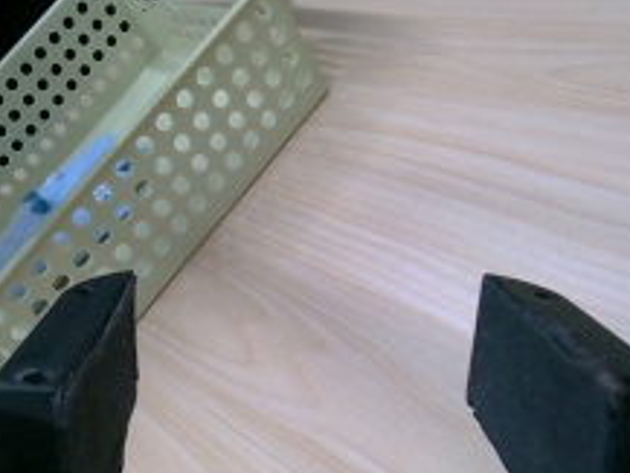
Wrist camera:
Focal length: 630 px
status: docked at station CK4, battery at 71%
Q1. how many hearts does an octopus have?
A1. an octopus has three hearts.

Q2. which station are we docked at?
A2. station CK4

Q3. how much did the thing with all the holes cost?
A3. i can't tell its price from a photo.

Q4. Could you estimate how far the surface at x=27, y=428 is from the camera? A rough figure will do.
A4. roughly 2 inches

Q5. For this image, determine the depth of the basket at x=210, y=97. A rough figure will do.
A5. roughly 12 inches

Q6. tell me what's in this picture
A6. a pale basket full of round holes with something clear and blue inside sits on a light wood-look surface, with two black gripper fingers in front.

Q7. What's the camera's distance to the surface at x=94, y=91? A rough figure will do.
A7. roughly 18 inches

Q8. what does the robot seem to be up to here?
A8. unclear, its gripper is open and empty

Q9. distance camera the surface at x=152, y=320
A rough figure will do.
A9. roughly 13 inches

